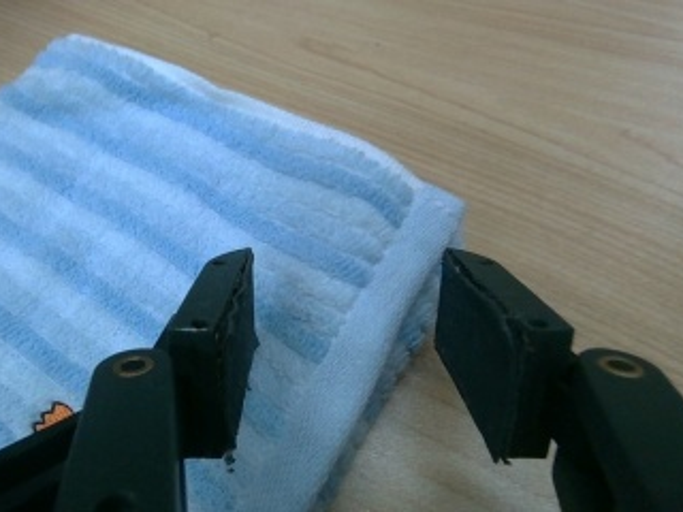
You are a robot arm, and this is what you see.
[request] Looking at this photo, what's the depth of the point at [201, 427]?
[reply] Seen from the camera, the point at [201, 427] lies at a depth of 69mm.
[request] What distance separates the point at [201, 427] from the point at [92, 205]?
[reply] The estimated distance from the point at [92, 205] to the point at [201, 427] is 79mm.
[request] If I drew a straight line from the point at [276, 133] to the point at [107, 333], how long would it be?
[reply] The 3D distance between the point at [276, 133] and the point at [107, 333] comes to 66mm.
[request] What distance separates the point at [92, 205] from the camera?
[reply] The point at [92, 205] sits 120mm from the camera.
